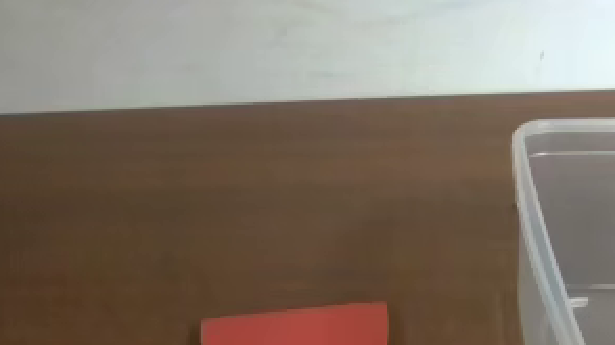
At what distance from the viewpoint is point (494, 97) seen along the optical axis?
1.996ft

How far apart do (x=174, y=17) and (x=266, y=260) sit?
281mm

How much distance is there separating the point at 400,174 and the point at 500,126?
0.369 feet

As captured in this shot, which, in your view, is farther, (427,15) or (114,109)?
(114,109)

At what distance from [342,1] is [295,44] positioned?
0.056 meters

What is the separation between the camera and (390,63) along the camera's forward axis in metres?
0.611

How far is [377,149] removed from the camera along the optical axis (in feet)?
1.767

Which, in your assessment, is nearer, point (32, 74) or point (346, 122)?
point (346, 122)

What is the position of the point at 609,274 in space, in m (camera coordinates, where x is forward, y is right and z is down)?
(0.352, 0.160, 0.054)

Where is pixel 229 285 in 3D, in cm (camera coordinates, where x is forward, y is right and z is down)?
(40.4, -4.7, 6.8)

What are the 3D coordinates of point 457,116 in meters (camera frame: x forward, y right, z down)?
(0.580, 0.127, -0.047)

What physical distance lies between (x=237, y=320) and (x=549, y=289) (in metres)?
0.183

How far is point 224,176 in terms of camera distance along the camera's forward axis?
521mm

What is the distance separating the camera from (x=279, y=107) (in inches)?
24.78

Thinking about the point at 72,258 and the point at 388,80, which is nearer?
the point at 72,258

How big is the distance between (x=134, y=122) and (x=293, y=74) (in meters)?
0.151

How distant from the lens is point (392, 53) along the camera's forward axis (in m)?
0.607

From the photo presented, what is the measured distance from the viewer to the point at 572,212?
33.3 cm

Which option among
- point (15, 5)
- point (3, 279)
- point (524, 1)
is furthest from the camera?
point (15, 5)

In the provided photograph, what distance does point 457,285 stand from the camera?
0.385 metres

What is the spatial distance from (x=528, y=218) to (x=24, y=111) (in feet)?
1.808

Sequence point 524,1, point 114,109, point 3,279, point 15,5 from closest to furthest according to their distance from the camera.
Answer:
point 3,279 → point 524,1 → point 15,5 → point 114,109

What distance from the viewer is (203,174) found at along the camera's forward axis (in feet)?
1.731
